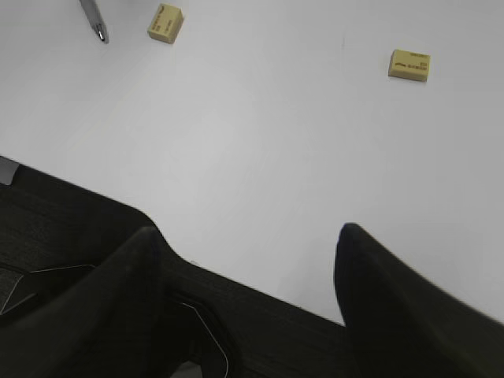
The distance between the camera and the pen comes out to 36.6 cm.
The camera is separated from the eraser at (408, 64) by 33.9 cm.
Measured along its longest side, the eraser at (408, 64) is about 3.2 cm.
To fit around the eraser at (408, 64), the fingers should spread 2.2 cm.
